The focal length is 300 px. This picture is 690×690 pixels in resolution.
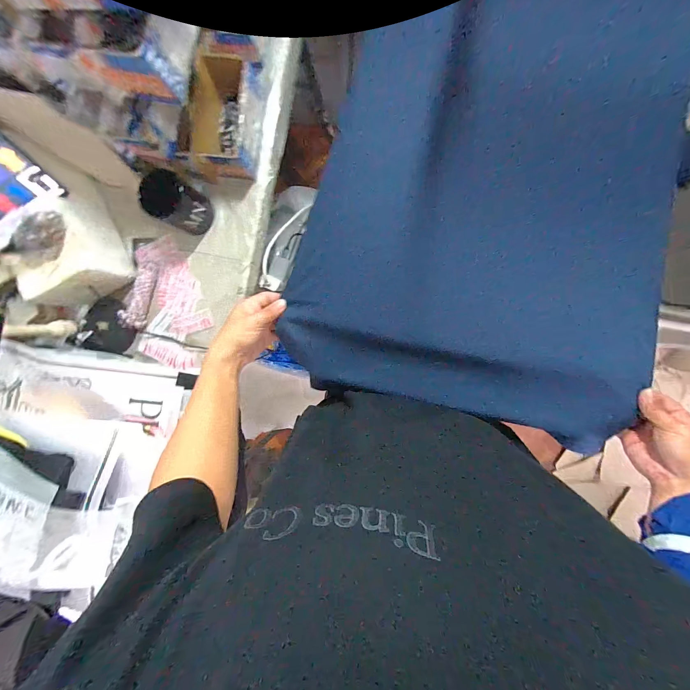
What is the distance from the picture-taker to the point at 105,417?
0.44 metres

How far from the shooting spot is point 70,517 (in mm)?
378

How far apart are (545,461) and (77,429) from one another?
1.53 metres

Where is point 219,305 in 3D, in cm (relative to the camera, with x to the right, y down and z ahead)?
(-24.8, -7.8, 60.4)

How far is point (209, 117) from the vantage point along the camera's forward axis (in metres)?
0.53

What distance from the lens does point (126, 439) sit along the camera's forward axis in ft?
1.39

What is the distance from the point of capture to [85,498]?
0.39 meters

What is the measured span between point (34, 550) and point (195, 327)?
0.39 m

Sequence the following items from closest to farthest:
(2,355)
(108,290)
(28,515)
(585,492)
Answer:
(28,515)
(2,355)
(108,290)
(585,492)

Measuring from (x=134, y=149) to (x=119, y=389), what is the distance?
38.2 centimetres

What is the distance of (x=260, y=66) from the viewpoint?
0.54 m

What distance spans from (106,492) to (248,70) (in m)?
0.67

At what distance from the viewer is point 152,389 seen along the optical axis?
46.7cm

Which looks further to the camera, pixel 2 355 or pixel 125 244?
pixel 125 244

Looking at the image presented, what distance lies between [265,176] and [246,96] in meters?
0.12

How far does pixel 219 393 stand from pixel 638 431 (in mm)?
572

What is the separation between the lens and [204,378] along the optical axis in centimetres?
40.6

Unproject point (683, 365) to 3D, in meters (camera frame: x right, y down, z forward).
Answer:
(1.195, 0.073, 1.076)

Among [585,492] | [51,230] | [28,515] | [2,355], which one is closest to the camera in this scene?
[28,515]

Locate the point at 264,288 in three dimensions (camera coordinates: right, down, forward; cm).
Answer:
(-17.6, -12.4, 66.7)

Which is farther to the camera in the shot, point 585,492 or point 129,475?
point 585,492

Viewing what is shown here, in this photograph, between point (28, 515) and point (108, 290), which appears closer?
point (28, 515)

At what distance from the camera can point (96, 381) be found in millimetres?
446
